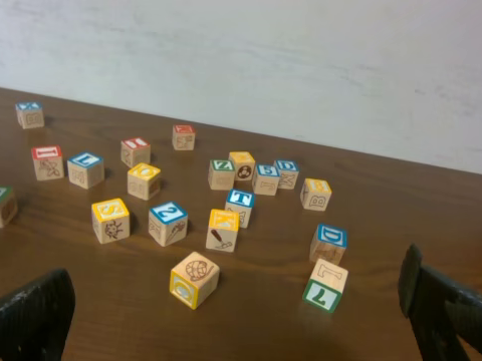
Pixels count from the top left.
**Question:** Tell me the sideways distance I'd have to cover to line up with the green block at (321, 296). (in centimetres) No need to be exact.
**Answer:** Right: 8 centimetres.

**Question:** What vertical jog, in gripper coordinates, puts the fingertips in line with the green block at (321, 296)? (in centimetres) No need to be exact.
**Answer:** Down: 15 centimetres.

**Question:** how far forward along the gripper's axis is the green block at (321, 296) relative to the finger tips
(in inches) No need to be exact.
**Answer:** Around 6 inches.

